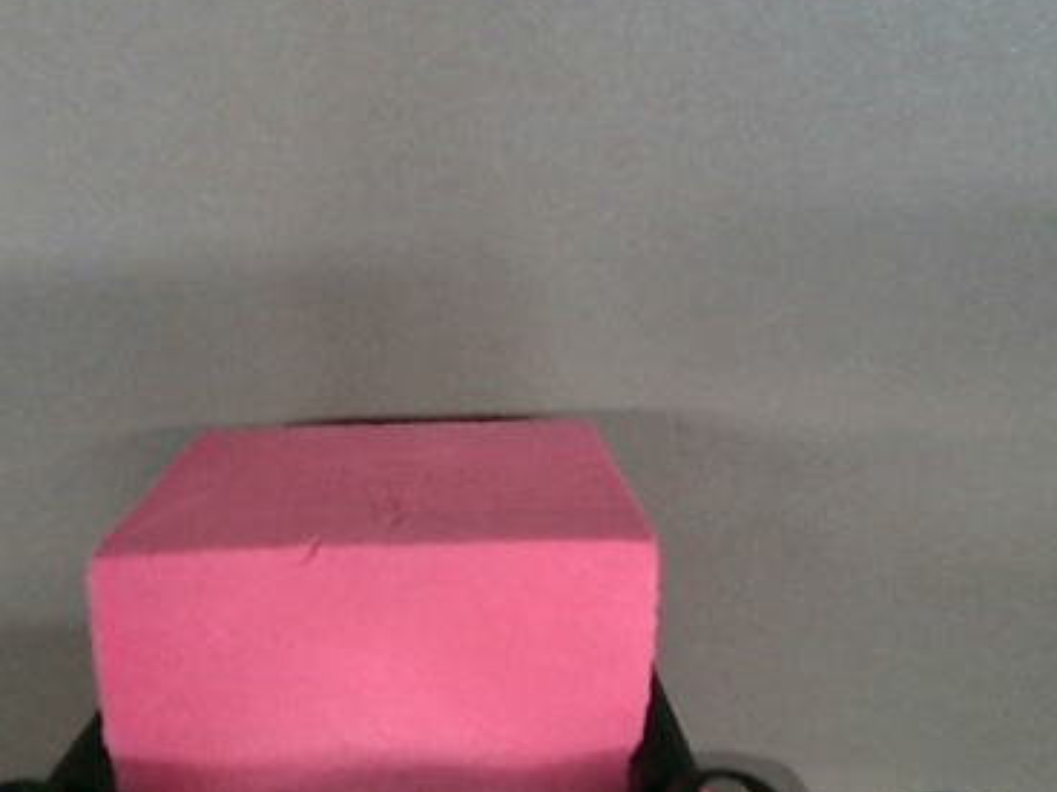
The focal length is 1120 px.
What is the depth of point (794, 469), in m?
0.20
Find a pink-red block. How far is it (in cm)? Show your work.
Pixel: (380, 632)
Opposite edges: (101, 695), (647, 695)
Apparent size = 647 − 101 = 546 px
True size ≈ 5.8 cm
Depth = focal length × true size / apparent size = 1120 × 5.8 / 546 = 11.9 cm
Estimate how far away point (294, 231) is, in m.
0.19
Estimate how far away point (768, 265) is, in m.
0.19
